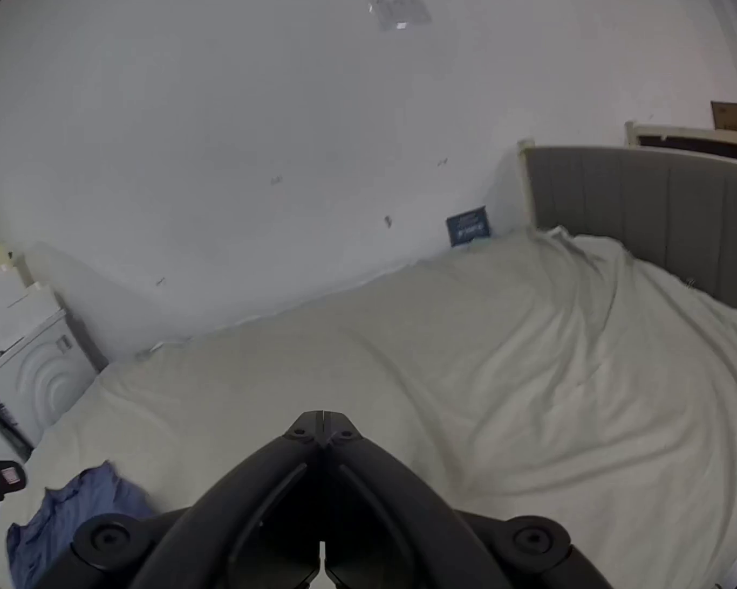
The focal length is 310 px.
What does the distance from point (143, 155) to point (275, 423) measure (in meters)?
1.120

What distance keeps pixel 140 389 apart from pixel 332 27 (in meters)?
1.460

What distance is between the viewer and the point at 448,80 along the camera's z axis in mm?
963

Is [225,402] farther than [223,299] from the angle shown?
No

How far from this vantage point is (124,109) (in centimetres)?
80.5

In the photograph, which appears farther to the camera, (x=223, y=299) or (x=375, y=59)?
(x=223, y=299)

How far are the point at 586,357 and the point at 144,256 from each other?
1.491m

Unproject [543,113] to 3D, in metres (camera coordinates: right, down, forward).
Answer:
(0.773, -0.745, 1.034)

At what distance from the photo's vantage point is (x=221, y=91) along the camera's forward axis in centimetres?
86.7

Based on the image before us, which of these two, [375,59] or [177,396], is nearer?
[177,396]

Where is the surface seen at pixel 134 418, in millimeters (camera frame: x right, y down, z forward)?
(-658, 374, 659)

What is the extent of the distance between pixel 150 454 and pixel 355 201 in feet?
3.375

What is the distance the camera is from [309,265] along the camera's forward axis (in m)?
1.165

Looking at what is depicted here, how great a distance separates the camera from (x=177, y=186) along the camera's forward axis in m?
0.974

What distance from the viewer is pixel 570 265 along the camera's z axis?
721 mm

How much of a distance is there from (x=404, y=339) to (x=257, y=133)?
2.849 ft

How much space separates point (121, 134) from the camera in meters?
0.844

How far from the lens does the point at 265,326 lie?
1013 mm

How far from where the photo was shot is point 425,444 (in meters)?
0.446

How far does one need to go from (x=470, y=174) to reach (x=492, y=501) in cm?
110.2

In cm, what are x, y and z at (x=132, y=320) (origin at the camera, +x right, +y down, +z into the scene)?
(-111.1, 14.0, 116.1)
